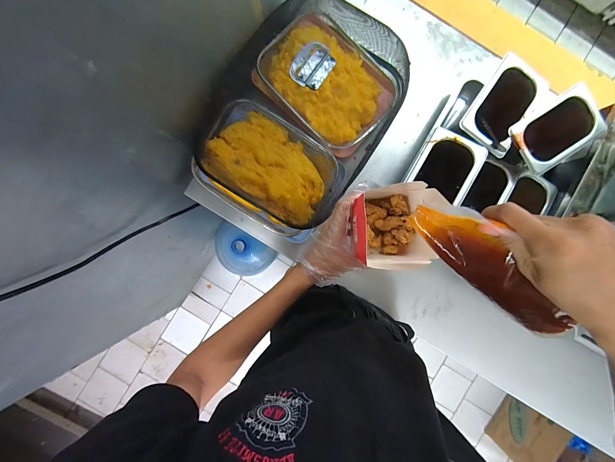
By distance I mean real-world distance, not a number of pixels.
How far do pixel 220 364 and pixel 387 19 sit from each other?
0.848 meters

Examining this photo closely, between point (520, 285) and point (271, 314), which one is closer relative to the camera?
point (520, 285)

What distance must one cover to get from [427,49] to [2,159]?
2.738 feet

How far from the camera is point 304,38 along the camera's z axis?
608mm

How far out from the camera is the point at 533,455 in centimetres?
125.1

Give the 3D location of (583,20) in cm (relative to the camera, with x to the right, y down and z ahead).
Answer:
(169.7, -129.7, 163.3)

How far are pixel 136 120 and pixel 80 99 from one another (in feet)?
0.356

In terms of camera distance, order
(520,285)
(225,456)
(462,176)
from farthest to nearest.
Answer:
(462,176)
(520,285)
(225,456)

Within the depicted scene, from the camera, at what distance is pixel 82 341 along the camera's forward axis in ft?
2.208

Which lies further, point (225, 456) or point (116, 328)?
point (116, 328)

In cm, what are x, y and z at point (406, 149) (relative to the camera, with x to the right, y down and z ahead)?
(24.8, -20.4, 66.6)

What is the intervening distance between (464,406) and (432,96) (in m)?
1.694

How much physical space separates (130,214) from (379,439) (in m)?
0.596

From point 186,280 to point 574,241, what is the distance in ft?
4.132

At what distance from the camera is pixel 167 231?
0.741 meters

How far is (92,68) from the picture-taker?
314 millimetres

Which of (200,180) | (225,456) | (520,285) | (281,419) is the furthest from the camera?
(200,180)

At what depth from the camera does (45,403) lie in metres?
1.474

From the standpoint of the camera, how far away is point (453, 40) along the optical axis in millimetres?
676

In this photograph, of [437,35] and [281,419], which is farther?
[437,35]

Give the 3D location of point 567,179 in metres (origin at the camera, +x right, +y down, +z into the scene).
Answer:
(0.568, -0.113, 0.579)

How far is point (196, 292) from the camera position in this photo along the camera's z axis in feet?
4.954

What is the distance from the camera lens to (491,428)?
1509mm
